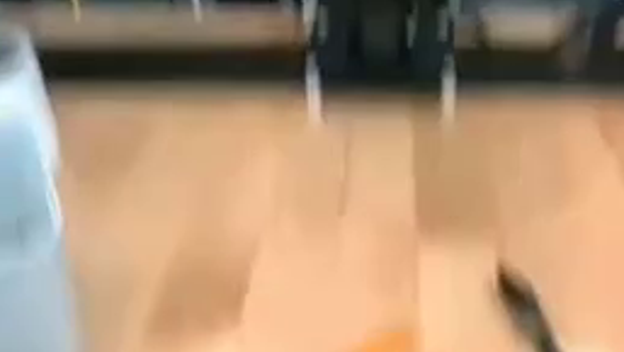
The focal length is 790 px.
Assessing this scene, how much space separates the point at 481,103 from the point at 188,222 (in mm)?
259

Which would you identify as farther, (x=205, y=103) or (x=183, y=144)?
(x=205, y=103)

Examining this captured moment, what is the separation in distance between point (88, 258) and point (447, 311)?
8.14 inches

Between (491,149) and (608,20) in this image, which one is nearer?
(491,149)

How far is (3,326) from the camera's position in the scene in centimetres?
34.0

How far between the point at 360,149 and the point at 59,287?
0.264 m

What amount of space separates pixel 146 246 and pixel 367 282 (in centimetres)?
13.4

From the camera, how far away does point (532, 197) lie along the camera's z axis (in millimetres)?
497

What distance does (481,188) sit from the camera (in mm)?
509

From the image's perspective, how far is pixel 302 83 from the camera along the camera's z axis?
659 millimetres

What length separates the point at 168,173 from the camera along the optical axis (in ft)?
1.794

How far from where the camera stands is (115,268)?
0.455m

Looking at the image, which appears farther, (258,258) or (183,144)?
(183,144)

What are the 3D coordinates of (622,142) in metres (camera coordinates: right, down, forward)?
(0.227, -0.026, 0.558)

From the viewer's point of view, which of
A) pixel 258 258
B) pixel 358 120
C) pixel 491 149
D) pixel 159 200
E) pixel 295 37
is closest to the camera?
pixel 258 258

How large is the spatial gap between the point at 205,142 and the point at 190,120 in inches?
1.56

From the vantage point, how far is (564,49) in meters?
0.623

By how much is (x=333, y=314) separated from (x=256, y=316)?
1.58 inches

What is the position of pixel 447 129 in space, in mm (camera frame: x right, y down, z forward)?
(102, -34, 584)

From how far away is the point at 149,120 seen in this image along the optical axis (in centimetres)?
61.8

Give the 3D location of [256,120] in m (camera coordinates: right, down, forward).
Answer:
(-0.040, -0.040, 0.612)

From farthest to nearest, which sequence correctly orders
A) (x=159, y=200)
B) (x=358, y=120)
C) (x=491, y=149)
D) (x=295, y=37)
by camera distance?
1. (x=295, y=37)
2. (x=358, y=120)
3. (x=491, y=149)
4. (x=159, y=200)

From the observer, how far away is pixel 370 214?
489 mm
